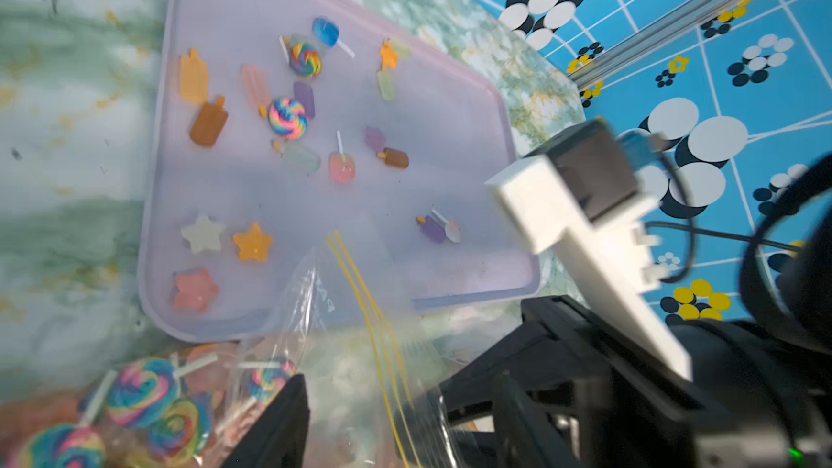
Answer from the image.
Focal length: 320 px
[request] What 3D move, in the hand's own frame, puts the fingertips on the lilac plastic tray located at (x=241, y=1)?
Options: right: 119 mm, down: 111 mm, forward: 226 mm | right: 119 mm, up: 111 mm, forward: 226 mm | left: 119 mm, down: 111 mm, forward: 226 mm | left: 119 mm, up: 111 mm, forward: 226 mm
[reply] left: 119 mm, up: 111 mm, forward: 226 mm
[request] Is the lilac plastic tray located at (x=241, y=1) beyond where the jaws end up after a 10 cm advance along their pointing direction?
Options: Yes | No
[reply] Yes
